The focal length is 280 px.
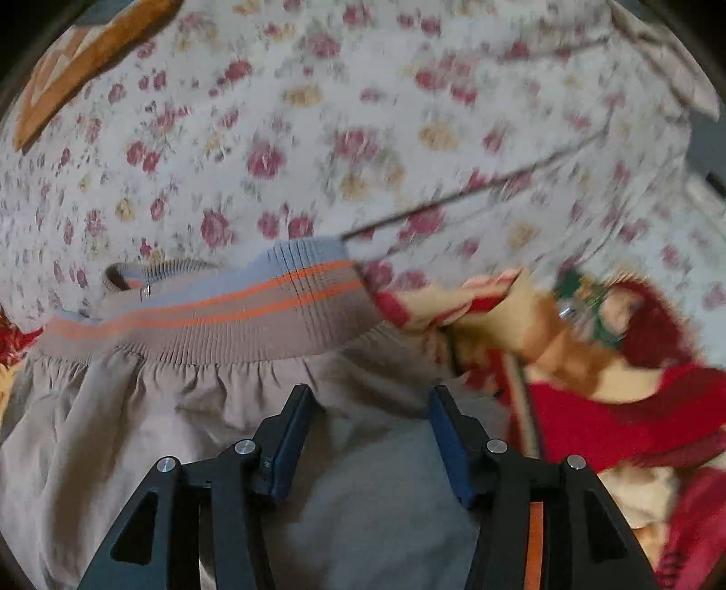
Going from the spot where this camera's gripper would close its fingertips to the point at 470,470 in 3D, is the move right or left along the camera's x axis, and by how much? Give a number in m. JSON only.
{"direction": "right", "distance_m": 0.029}

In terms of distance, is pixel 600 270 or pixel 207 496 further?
pixel 600 270

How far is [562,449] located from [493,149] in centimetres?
19.9

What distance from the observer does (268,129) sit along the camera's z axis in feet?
0.511

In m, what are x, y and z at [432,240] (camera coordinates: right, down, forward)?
(0.047, -0.056, 0.188)

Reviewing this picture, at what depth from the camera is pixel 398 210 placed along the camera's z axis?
0.577 ft

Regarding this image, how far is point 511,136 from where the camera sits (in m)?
0.155

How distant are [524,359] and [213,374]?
17.5 centimetres

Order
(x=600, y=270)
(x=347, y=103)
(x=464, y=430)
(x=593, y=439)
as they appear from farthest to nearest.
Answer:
1. (x=600, y=270)
2. (x=347, y=103)
3. (x=593, y=439)
4. (x=464, y=430)

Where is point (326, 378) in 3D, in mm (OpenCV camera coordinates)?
(-17, 25, 120)

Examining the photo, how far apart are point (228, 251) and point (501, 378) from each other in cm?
19.9

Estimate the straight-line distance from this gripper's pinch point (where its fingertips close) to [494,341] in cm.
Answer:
8.4

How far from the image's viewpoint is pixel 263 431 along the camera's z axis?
8.4 cm

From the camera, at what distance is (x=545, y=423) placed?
121 mm

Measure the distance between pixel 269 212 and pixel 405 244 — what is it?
0.097 meters

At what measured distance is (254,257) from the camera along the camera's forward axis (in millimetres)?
184

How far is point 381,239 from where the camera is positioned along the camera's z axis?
0.185m

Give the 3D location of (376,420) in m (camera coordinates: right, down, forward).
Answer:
(0.004, 0.041, 0.111)

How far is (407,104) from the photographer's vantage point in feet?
0.506

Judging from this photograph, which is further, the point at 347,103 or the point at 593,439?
the point at 347,103

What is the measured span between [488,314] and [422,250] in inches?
2.56

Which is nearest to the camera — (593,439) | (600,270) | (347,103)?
(593,439)

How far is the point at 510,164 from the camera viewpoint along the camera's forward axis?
161 mm

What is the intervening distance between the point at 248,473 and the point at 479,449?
6.9 cm

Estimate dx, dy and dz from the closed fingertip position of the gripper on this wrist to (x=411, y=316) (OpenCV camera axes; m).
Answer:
(0.030, -0.040, 0.057)

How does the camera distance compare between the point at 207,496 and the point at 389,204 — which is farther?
the point at 389,204

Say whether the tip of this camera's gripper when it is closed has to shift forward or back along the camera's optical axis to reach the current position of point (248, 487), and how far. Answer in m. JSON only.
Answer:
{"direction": "back", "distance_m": 0.069}
